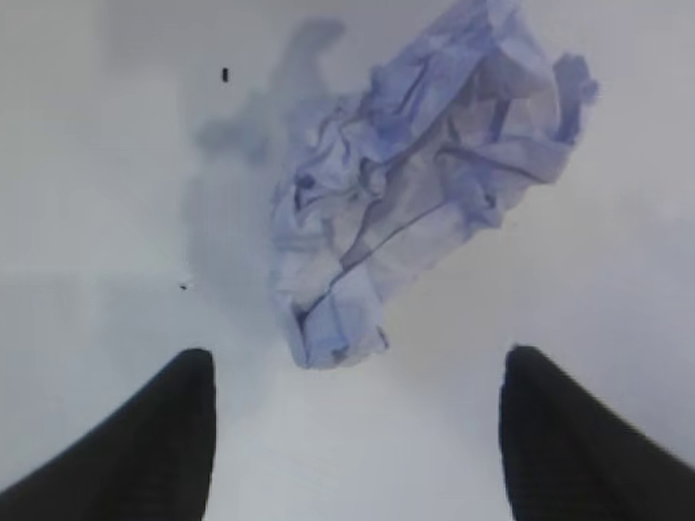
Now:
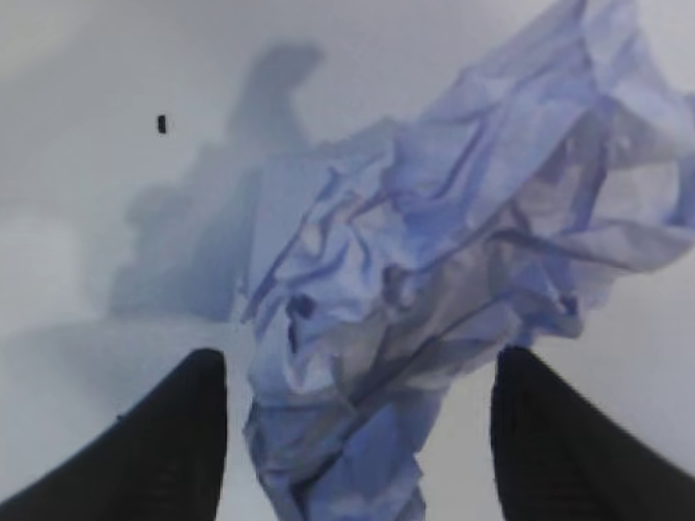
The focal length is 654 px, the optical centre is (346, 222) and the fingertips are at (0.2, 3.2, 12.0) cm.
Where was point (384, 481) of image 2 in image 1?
[357, 317]
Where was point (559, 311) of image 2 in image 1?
[484, 204]
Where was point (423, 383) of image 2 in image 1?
[393, 264]
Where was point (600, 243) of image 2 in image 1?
[506, 152]
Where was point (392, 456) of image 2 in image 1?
[363, 300]
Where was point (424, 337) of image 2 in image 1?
[394, 224]
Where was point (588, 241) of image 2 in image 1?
[498, 151]
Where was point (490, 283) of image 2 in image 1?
[441, 188]
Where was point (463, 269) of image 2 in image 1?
[418, 172]
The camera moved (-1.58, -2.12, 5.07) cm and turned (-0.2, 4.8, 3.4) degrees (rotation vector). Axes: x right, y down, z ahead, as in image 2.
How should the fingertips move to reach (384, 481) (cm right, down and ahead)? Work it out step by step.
In image 1: (357, 317)
Lens distortion: small
Corrected for the turn = (357, 317) rotated by (0.2, -4.8, -3.4) degrees = (308, 316)
Parallax in y = 316 − 481 = -165 px
Pixels from centre = 316 − 222 = 94 px
Depth = (focal length × move down − pixels from centre × move ahead) ÷ parallax = (654 × (-2.12) − 94 × 5.07) ÷ (-165) = (-1386.48 − 476.58) ÷ (-165) = -1863.06 ÷ (-165) = 11.3 cm
Right of the camera = (x − centre x) × depth ÷ focal length = (384 − 346) × 11.3 ÷ 654 = 0.7 cm
Down from the camera = (y − centre y) × depth ÷ focal length = (481 − 222) × 11.3 ÷ 654 = 4.5 cm
From the fingertips = (right, down, depth) − fingertips = (0.7, 4.5, 11.3) − (0.2, 3.2, 12.0) = (0.5, 1.3, -0.7) cm
Would closing now pinch that exact spot? yes
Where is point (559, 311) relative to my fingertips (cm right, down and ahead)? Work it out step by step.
In image 1: (484, 204)
Lens distortion: small
Corrected for the turn = (484, 204) rotated by (0.2, -4.8, -3.4) degrees = (426, 196)
Parallax in x = 426 − 559 = -133 px
Pixels from centre = 426 − 346 = 80 px
Depth = (focal length × move right − pixels from centre × move ahead) ÷ parallax = (654 × (-1.58) − 80 × 5.07) ÷ (-133) = (-1033.32 − 405.6) ÷ (-133) = -1438.92 ÷ (-133) = 10.8 cm
Right of the camera = (x − centre x) × depth ÷ focal length = (559 − 346) × 10.8 ÷ 654 = 3.5 cm
Down from the camera = (y − centre y) × depth ÷ focal length = (311 − 222) × 10.8 ÷ 654 = 1.5 cm
From the fingertips = (right, down, depth) − fingertips = (3.5, 1.5, 10.8) − (0.2, 3.2, 12.0) = (3.3, -1.7, -1.2) cm
Would closing now pinch that exact spot? no
